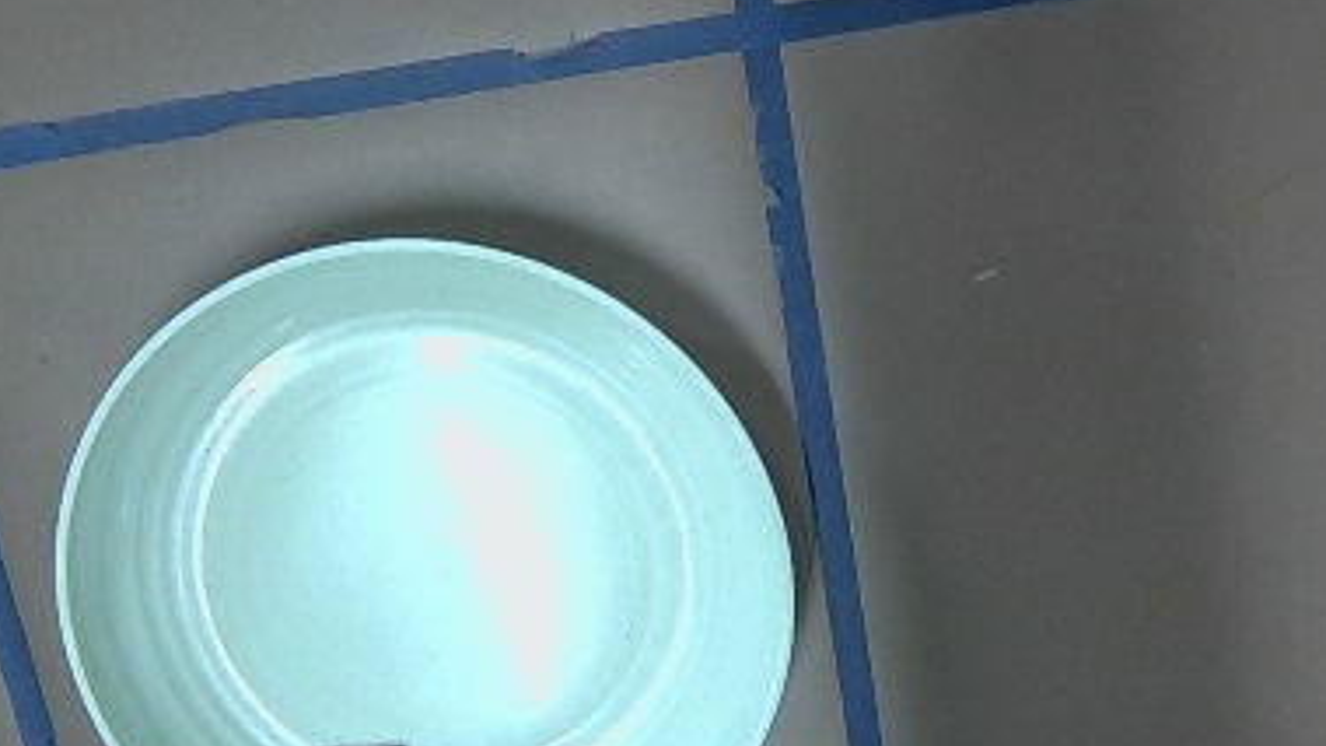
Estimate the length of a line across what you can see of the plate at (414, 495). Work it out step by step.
True size ≈ 19.6 cm
Edges: (72, 477), (782, 680)
Size in the image = √((782 - 72)² + (680 - 477)²) = 738 px
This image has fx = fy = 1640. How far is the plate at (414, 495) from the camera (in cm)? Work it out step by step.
Depth = focal length × true size / size in the image = 1640 × 19.6 / 738 = 43.6 cm
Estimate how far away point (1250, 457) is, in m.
0.451
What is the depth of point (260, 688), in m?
0.464
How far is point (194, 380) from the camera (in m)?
0.433
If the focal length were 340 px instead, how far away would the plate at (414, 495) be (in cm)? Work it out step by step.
Depth = focal length × true size / size in the image = 340 × 19.6 / 738 = 9.0 cm
